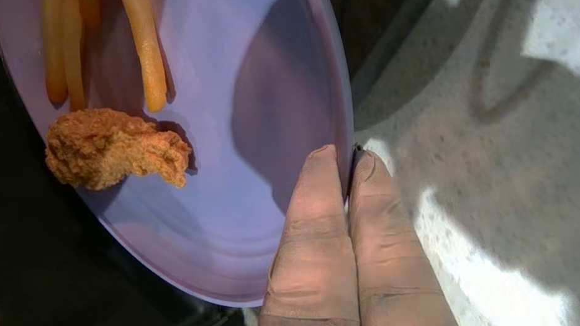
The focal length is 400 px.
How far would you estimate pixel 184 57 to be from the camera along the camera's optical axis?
0.166m

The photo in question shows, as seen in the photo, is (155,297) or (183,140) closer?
(183,140)

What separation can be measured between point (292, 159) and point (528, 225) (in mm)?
119

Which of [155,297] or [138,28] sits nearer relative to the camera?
[138,28]

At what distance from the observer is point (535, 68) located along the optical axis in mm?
167

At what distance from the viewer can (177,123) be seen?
0.601 feet

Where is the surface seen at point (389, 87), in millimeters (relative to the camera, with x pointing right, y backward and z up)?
(51, -207, 39)

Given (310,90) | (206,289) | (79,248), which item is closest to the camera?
(310,90)

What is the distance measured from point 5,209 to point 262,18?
0.224 meters

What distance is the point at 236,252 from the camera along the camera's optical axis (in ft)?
0.584

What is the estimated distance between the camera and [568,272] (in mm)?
174

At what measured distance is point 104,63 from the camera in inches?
7.53

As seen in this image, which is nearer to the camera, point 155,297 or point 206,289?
point 206,289

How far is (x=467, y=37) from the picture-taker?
18.0cm

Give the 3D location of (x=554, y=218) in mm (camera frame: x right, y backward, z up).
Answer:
(119, -173, -25)

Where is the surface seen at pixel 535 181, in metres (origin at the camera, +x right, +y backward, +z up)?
(0.110, -0.175, -0.008)

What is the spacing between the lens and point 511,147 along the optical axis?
178 millimetres

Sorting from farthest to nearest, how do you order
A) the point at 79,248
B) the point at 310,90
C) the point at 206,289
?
the point at 79,248 > the point at 206,289 > the point at 310,90

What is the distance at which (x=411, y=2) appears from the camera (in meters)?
0.158

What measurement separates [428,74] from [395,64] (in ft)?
0.058

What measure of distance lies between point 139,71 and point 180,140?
0.120 feet

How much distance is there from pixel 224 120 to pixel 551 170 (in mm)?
143

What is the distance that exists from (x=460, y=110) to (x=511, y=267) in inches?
3.16
